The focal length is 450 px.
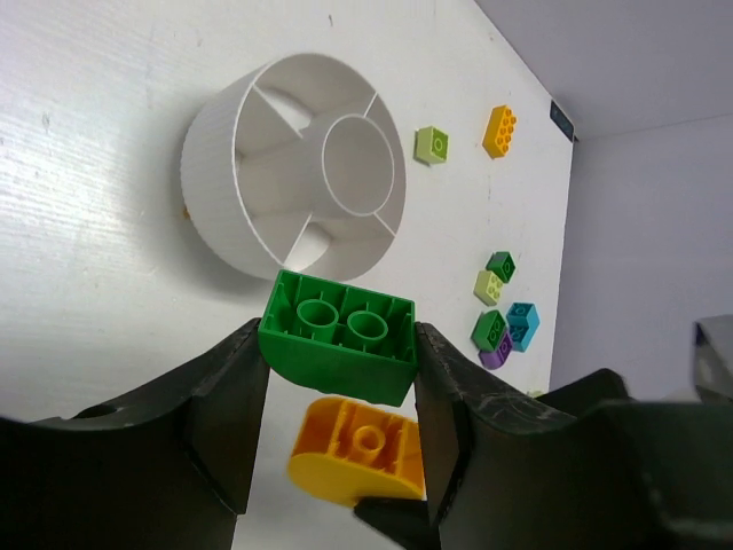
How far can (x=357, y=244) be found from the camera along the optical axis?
1.165ft

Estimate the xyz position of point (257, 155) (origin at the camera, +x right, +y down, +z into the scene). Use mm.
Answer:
(-69, -84, 305)

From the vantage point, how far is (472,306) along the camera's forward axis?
0.596 meters

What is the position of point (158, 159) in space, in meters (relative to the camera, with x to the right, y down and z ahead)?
(-0.136, -0.082, 0.306)

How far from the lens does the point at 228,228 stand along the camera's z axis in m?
0.266

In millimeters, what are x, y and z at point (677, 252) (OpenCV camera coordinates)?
(530, -44, 738)

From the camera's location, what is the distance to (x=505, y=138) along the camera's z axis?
60.8 centimetres

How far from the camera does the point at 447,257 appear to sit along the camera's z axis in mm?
551

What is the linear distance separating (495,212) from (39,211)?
1.753 ft

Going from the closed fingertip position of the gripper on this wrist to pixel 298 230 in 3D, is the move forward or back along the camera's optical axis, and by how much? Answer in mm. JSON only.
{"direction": "forward", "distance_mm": 127}

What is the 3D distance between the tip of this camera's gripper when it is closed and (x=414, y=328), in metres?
0.026

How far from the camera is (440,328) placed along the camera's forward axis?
54.5 cm

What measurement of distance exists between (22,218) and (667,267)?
86.2cm

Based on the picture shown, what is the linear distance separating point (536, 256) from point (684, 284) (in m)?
0.244

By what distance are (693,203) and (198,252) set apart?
2.603 feet

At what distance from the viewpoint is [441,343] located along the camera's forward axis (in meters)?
0.119

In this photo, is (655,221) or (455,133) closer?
(455,133)

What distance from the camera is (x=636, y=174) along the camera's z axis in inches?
31.64

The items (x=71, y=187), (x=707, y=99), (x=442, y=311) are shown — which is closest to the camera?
(x=71, y=187)

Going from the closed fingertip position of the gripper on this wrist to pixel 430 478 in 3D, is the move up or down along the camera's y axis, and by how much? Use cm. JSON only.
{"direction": "down", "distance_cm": 1.8}

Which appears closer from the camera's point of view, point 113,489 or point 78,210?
point 113,489

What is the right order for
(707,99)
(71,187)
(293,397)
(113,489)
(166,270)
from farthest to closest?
(707,99), (293,397), (166,270), (71,187), (113,489)

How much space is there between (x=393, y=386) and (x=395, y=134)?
0.803 ft

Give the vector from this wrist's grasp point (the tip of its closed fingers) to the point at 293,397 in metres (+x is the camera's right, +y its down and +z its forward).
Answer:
(-0.051, 0.086, 0.244)

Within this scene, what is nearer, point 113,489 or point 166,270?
point 113,489

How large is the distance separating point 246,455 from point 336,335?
0.177 ft

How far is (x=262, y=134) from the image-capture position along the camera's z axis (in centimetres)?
28.5
